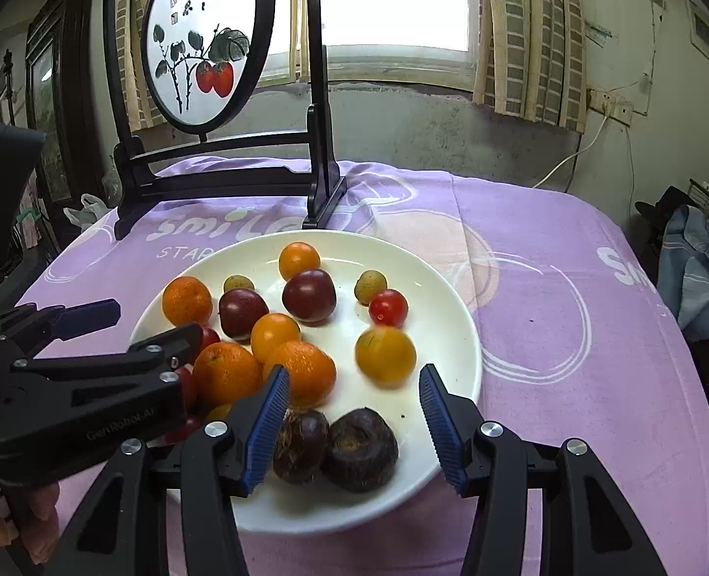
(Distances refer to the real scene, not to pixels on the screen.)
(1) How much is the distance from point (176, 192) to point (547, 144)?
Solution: 99.2 centimeters
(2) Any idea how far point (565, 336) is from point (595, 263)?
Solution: 14.0 centimeters
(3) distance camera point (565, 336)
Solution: 20.8 centimeters
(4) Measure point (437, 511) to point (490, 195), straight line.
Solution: 38.4 centimeters
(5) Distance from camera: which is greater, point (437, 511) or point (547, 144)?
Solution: point (547, 144)
